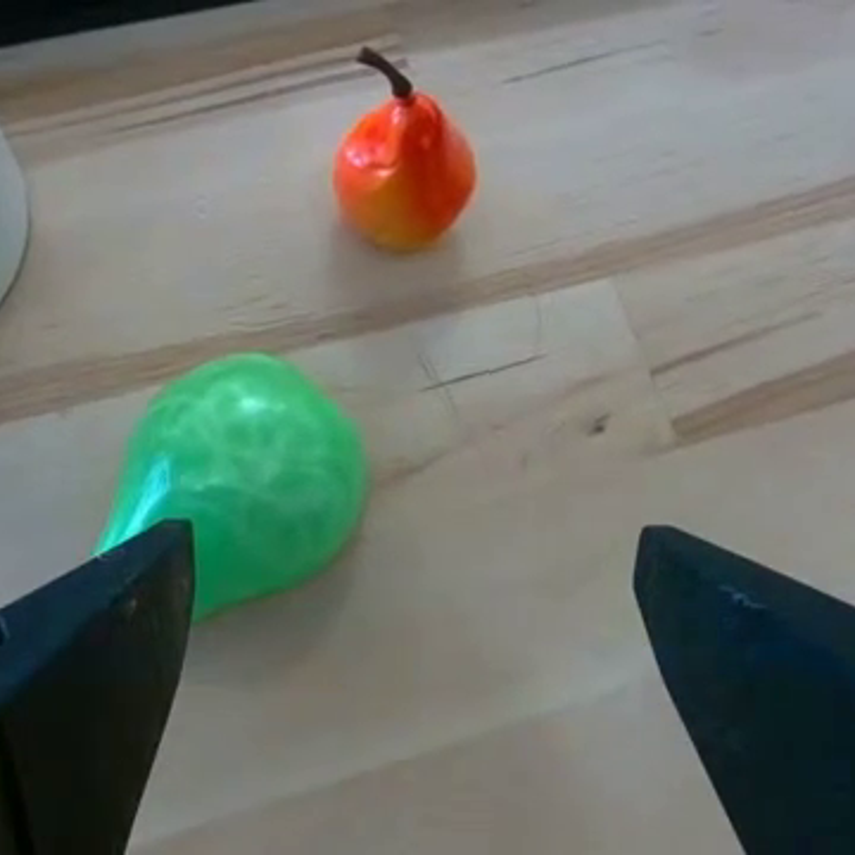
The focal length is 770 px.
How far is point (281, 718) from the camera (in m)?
0.152
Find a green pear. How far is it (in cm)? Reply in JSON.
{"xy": [236, 483], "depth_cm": 14.6}
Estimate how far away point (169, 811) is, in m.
0.146
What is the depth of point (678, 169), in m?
0.193
